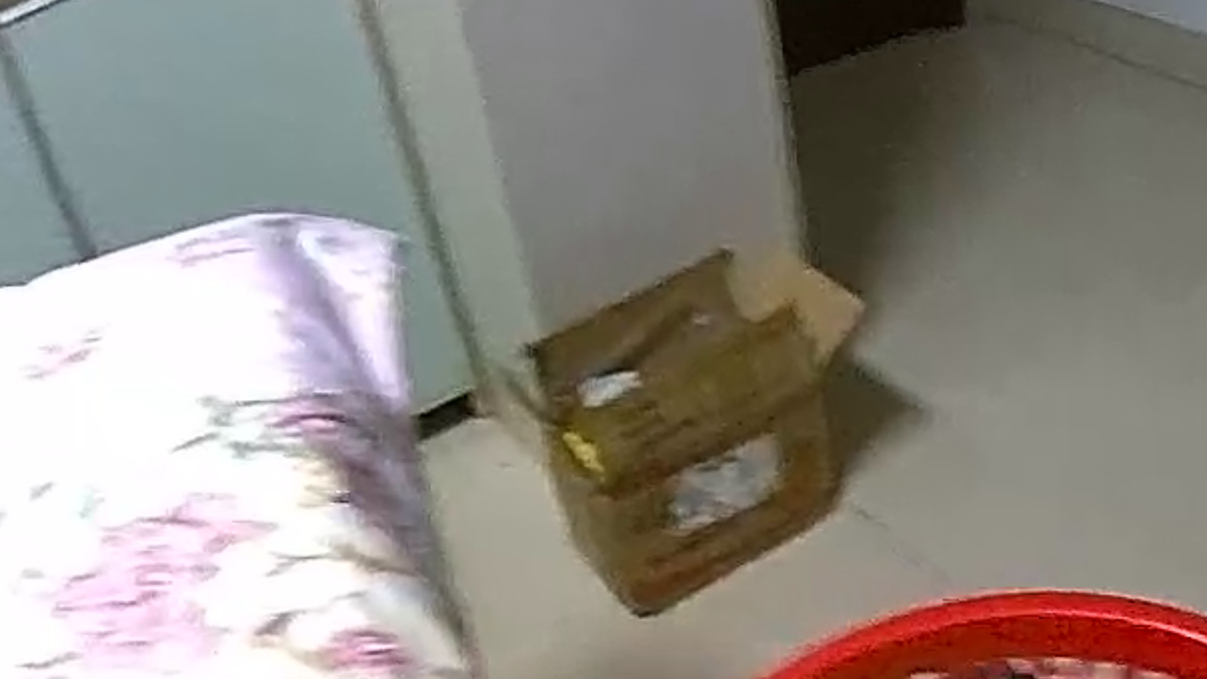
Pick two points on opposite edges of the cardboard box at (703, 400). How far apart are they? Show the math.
Physical span ≈ 30.2 cm
Edges: (645, 289), (780, 544)
Span in the image = √((780 − 645)² + (544 − 289)²) = 289 px
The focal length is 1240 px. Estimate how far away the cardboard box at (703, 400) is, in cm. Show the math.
Distance = focal length × physical span ÷ span in the image = 1240 × 30.2 ÷ 289 = 129.6 cm
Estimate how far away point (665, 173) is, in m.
1.236
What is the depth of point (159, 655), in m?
0.337
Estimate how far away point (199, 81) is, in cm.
122.7
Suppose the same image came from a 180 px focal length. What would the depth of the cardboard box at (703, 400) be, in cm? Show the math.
Distance = focal length × physical span ÷ span in the image = 180 × 30.2 ÷ 289 = 18.8 cm
